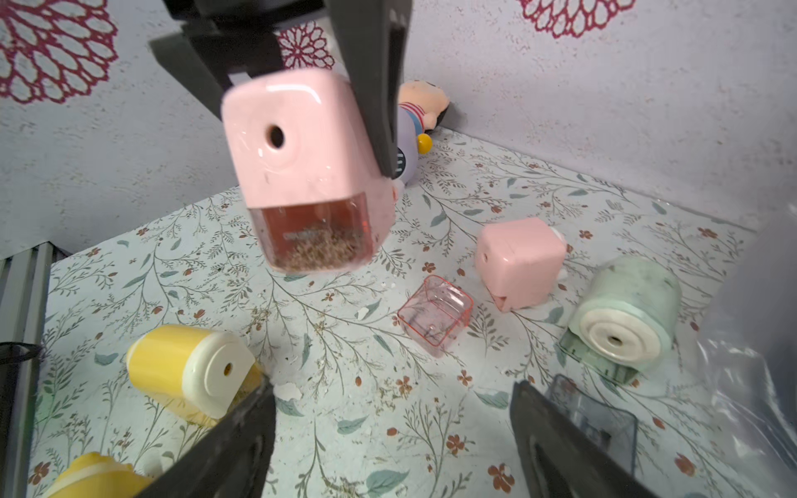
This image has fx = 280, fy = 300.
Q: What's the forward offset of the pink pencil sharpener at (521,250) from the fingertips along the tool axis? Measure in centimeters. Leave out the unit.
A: 16.0
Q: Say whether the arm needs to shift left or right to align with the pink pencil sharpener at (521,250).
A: right
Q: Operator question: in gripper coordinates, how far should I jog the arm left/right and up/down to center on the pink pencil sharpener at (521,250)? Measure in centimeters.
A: right by 11.2 / down by 2.8
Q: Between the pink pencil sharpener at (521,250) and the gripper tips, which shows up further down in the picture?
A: the gripper tips
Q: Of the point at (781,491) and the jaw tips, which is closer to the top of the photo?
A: the jaw tips
